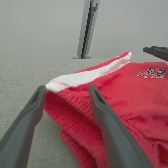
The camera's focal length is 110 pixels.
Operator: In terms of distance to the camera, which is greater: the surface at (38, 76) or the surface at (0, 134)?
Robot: The surface at (38, 76)
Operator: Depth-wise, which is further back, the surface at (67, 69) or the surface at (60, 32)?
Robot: The surface at (60, 32)
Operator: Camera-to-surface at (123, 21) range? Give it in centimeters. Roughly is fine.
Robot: 68 centimetres
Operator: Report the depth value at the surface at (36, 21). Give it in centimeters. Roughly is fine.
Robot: 52 centimetres
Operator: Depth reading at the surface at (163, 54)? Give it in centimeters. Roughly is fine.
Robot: 26 centimetres
